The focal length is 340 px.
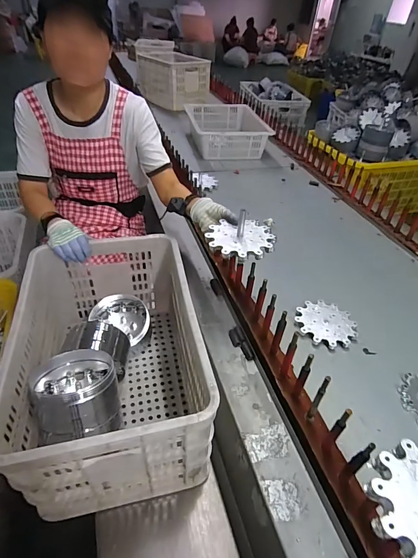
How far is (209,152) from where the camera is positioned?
5.247 ft

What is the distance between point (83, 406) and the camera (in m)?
0.643

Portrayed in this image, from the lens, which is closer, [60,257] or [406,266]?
[60,257]

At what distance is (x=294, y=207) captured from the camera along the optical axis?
1317 millimetres

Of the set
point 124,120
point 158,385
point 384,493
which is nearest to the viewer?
point 384,493

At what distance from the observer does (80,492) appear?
0.605m

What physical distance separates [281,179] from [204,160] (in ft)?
1.269

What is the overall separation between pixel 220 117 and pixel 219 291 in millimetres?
1411

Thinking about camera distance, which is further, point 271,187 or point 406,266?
point 271,187

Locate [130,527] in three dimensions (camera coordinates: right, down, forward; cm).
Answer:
(-15.1, 47.4, 65.0)

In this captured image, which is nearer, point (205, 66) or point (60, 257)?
point (60, 257)

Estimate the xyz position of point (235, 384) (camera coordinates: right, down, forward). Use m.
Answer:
(0.053, 0.215, 0.694)

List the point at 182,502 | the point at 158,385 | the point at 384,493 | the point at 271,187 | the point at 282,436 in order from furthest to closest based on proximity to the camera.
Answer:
the point at 271,187
the point at 158,385
the point at 182,502
the point at 282,436
the point at 384,493

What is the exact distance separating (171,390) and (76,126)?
784mm

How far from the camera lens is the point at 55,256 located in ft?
2.813

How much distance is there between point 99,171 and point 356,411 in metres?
0.948

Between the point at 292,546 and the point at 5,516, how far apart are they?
1.005 m

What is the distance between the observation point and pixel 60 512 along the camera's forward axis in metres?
0.643

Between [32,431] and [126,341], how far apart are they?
0.274 meters

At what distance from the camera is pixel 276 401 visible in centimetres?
67.2

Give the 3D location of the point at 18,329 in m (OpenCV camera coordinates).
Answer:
(-0.358, 0.094, 0.638)

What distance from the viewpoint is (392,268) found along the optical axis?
105.0 centimetres

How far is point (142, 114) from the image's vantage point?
948 mm
